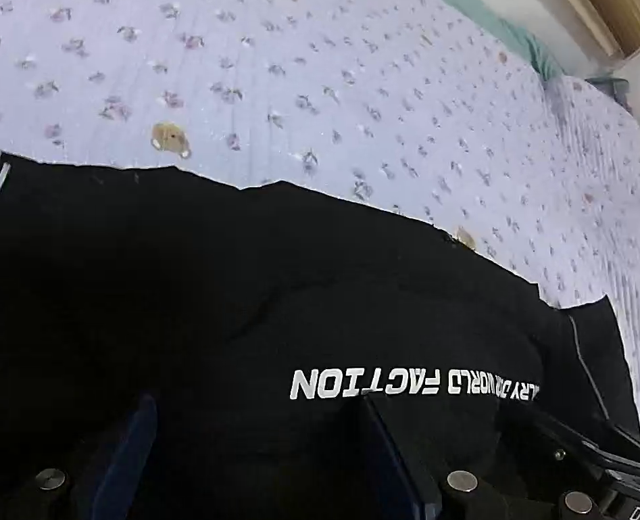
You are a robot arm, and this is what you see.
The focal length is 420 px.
The lilac floral bedsheet at pixel 201,30 is at a depth of 0.232m.
Point 531,173 is at a depth of 0.463m.
The large black garment at pixel 134,266 is at a depth of 0.130m.
Point 328,175 is at a depth of 0.230m.
